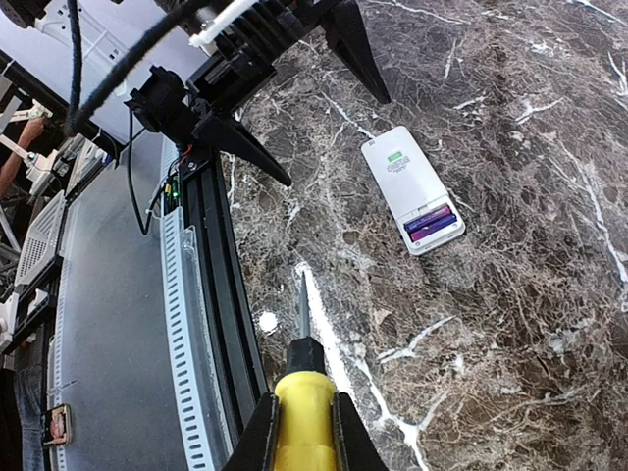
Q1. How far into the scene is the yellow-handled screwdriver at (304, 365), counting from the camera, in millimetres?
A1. 99 mm.

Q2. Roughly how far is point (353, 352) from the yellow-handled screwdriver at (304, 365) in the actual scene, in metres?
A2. 0.192 m.

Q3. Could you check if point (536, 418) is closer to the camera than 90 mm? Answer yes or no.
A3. No.

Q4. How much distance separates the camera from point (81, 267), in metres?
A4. 0.590 m.

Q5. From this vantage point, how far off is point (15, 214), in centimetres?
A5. 267.4 cm.

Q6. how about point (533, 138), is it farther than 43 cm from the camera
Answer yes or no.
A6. No.

